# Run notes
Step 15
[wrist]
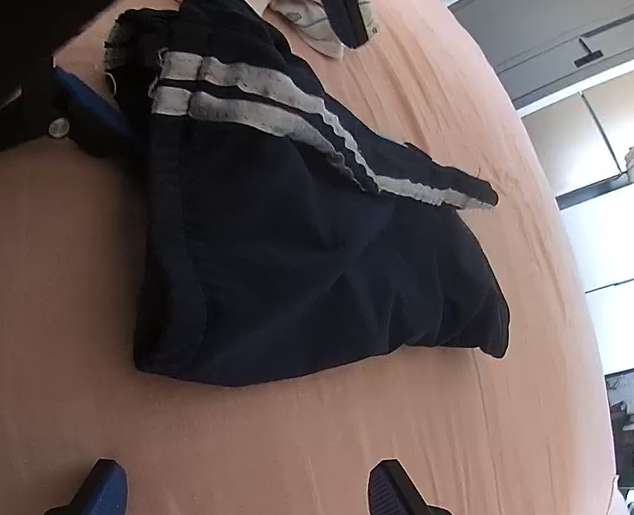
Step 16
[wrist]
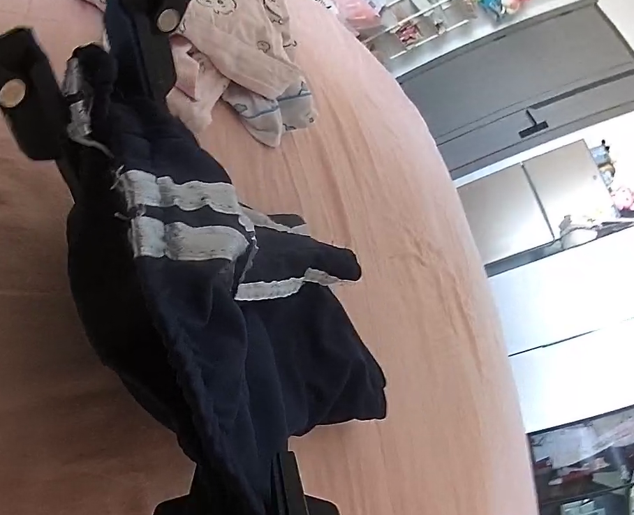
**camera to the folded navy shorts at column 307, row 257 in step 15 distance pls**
16.9 centimetres

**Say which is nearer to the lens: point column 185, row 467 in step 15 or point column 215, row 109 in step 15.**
point column 185, row 467 in step 15

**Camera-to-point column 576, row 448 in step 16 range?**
189.8 centimetres

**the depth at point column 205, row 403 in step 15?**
14.2 centimetres

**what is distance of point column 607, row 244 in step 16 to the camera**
190.4 centimetres

